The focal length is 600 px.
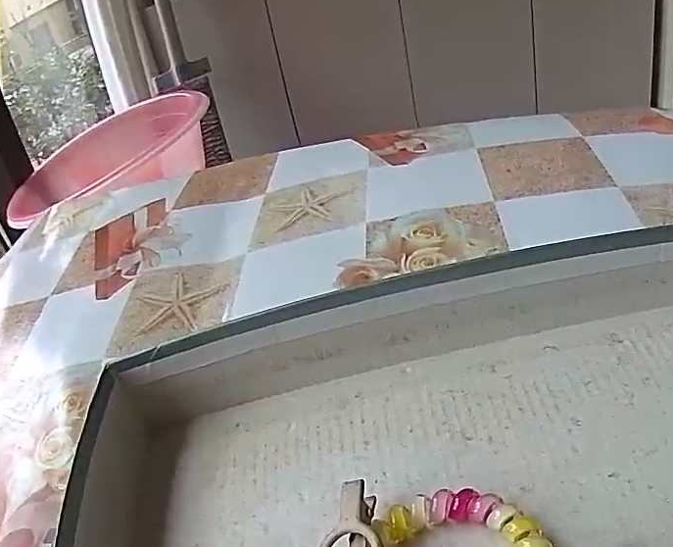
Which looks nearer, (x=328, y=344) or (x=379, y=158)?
(x=328, y=344)

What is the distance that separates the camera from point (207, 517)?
7.15 inches

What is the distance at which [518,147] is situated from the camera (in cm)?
33.7

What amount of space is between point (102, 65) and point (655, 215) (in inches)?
55.43

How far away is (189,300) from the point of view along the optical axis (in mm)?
289

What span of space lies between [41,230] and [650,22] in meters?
1.337

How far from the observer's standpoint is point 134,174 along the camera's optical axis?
852 millimetres

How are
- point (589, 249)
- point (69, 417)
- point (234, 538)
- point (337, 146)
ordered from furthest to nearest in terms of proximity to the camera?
point (337, 146) → point (69, 417) → point (589, 249) → point (234, 538)

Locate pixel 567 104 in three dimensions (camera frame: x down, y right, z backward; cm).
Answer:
(-43.9, 53.2, -138.1)

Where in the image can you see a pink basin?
(133, 148)

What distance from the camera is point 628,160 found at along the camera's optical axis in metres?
0.303

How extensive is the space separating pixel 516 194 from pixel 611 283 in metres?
0.105

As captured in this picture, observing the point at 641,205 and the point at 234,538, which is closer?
the point at 234,538

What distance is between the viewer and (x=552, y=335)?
0.203 metres

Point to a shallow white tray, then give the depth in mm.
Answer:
[486, 295], 200 mm

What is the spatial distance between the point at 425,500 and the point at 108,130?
1.135 metres

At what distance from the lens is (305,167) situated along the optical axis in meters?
0.382

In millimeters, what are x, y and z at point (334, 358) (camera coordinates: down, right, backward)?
(29, -1, -210)

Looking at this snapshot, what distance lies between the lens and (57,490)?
0.209m
